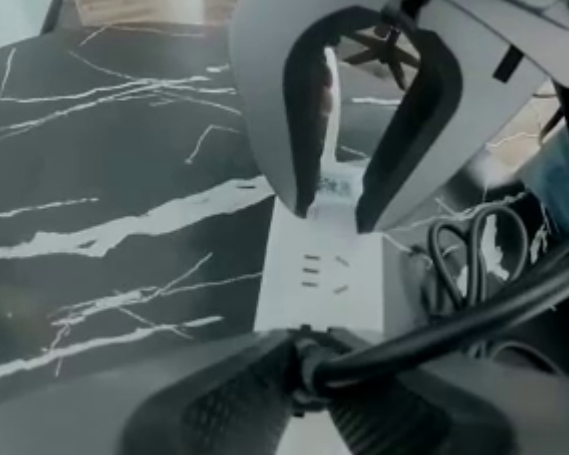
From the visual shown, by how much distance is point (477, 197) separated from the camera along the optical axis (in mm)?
206

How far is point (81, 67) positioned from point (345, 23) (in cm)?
24.1

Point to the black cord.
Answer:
(539,273)

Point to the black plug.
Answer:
(309, 363)

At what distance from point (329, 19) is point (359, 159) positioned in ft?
0.462

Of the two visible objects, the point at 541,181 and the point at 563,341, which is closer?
the point at 563,341

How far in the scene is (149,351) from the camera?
0.444 ft

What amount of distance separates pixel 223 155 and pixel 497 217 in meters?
0.203

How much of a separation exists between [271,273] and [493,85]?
0.125 meters

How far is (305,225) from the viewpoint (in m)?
0.161

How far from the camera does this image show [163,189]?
172 mm

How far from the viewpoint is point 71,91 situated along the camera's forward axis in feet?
0.632

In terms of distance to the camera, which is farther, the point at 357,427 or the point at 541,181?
the point at 541,181

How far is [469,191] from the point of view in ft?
0.678

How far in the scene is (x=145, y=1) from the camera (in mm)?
1386

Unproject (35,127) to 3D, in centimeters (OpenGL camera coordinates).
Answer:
(-18.0, 6.6, -17.5)

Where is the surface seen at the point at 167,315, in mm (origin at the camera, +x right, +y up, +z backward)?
(-57, -44, -144)

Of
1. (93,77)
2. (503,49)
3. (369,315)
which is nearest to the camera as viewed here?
(503,49)

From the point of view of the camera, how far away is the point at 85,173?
0.168 metres
